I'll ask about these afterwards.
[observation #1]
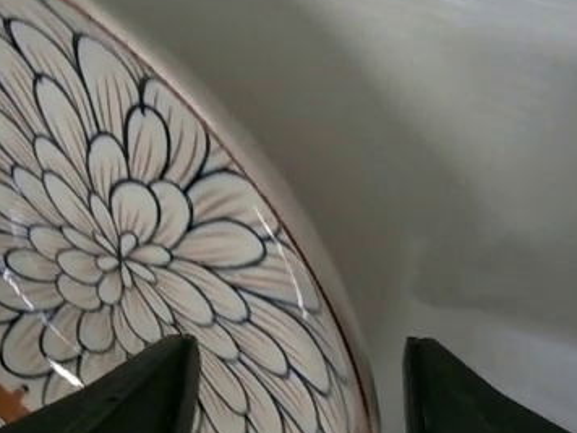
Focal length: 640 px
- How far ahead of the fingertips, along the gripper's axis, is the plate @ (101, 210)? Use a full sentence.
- The fingertips would come level with the plate @ (101, 210) after a forward move of 5.5 cm.
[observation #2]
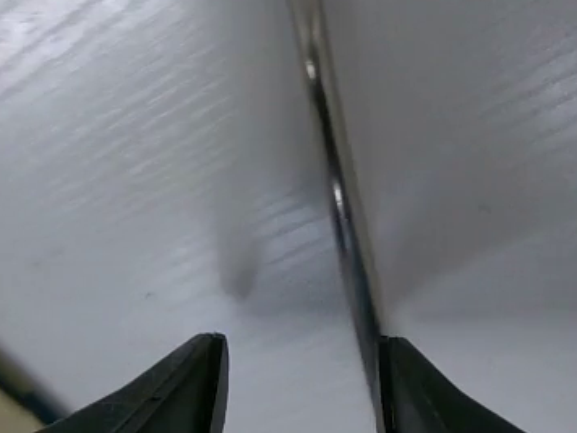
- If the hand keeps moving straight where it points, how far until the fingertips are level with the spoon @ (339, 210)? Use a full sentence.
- The fingertips would come level with the spoon @ (339, 210) after a forward move of 2.2 cm.
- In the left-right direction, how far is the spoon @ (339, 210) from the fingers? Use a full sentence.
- The lateral offset of the spoon @ (339, 210) from the gripper fingertips is 0.9 cm right.
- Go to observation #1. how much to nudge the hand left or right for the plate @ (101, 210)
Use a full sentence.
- Seen from the wrist camera, the plate @ (101, 210) is offset from the fingertips by 6.2 cm left.
